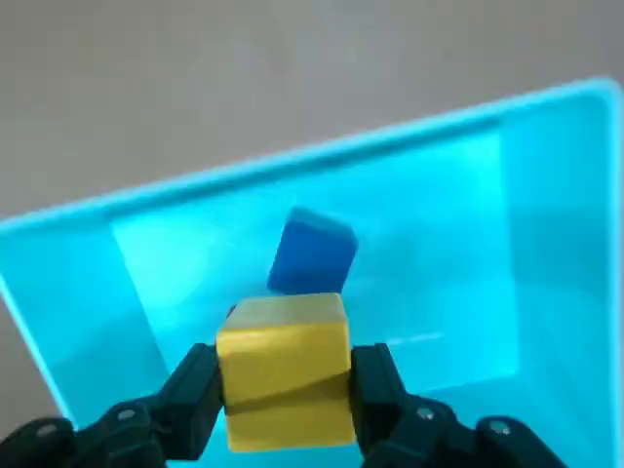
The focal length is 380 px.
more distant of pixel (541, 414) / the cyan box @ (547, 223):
pixel (541, 414)
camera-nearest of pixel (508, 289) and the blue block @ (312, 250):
the blue block @ (312, 250)
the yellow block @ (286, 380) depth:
12.6 cm
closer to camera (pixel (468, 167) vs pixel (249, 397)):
pixel (249, 397)
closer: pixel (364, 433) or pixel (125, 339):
pixel (364, 433)
